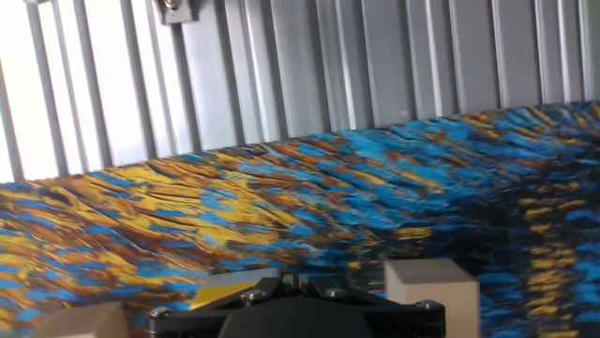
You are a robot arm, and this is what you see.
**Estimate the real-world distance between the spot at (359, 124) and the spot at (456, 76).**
Around 10 cm

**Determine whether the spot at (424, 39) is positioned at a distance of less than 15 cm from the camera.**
No

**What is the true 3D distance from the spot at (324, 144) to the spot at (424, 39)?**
Around 13 cm

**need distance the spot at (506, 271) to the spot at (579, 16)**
Around 24 cm

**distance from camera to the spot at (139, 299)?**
Around 39 cm

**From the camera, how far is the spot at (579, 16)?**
Around 38 cm

